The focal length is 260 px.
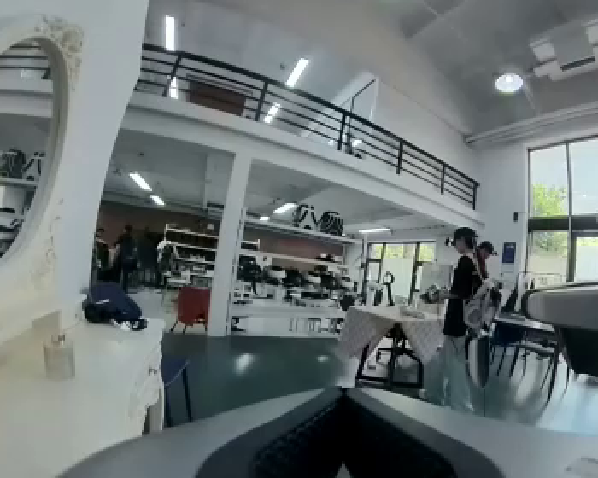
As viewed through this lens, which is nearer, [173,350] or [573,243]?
[173,350]

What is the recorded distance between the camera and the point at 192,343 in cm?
272.2

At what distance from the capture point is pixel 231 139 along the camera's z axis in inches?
120.88

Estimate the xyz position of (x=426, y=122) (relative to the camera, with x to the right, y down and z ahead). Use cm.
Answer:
(241.6, -236.2, 453.6)

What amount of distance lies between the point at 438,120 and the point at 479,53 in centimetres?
154.6

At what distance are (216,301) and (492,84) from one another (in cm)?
600.0

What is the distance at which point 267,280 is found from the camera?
10.906ft

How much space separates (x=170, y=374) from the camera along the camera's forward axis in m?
1.145

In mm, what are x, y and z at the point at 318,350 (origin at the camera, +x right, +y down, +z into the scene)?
(223, 1396, 3045)

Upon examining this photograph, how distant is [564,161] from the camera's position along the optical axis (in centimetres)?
345.9

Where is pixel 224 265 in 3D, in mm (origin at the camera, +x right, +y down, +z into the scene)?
(-876, 301, 3029)

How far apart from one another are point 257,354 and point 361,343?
4.080ft

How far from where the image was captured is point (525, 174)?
4047 millimetres

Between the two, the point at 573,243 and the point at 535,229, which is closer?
the point at 573,243

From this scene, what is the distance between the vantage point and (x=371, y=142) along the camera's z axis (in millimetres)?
3918

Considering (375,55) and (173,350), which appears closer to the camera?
(173,350)

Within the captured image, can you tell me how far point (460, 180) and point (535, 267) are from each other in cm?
235.1

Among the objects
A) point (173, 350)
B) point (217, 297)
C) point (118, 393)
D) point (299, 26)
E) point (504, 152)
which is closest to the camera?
point (118, 393)

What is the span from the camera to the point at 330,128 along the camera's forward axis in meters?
3.670

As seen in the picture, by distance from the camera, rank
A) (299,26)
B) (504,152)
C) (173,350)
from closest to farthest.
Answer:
(173,350) < (299,26) < (504,152)

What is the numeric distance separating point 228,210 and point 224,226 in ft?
0.600

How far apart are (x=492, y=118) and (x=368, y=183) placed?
3.681 metres

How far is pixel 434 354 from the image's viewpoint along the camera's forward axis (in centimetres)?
203.1
